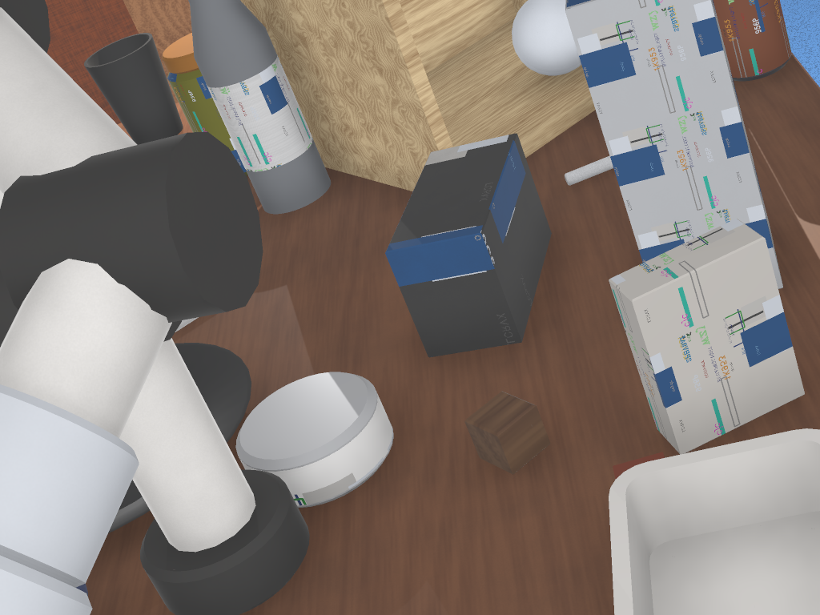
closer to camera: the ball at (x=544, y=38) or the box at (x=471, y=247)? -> the box
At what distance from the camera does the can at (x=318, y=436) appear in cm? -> About 73.5 centimetres.
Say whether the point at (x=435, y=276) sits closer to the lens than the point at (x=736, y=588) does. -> no
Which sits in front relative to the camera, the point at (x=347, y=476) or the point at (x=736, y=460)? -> The point at (x=736, y=460) is in front.
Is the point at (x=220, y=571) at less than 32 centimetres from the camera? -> no
